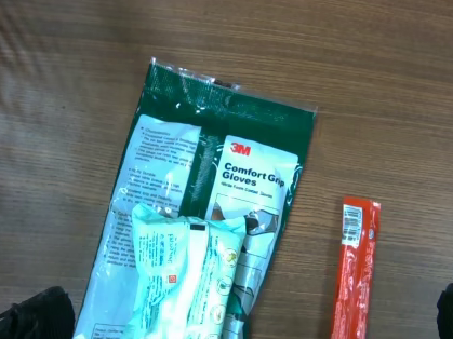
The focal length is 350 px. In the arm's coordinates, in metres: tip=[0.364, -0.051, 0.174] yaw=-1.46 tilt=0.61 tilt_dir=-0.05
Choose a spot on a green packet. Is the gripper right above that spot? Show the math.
Green packet: at (215, 152)
Going straight down, the gripper lands at: (230, 261)
Gap right in the picture ≈ -0.012 m
Gap up in the picture ≈ 0.081 m
Picture right, in the arm's axes = (cos(yaw), sin(yaw)) = (cos(-1.46), sin(-1.46)) = (0.111, -0.994)
Picture up, in the arm's axes = (-sin(yaw), cos(yaw)) = (0.994, 0.111)
Move = gap right × picture right + gap up × picture up = -0.012 × (0.111, -0.994) + 0.081 × (0.994, 0.111) = (0.079, 0.021) m
New position = tip + move = (0.364, -0.051) + (0.079, 0.021) = (0.443, -0.030) m
Length of the move = √(0.079² + 0.021²) = 0.082 m
Lined up (within 0.02 m)? 0.082 ≥ 0.02, so no
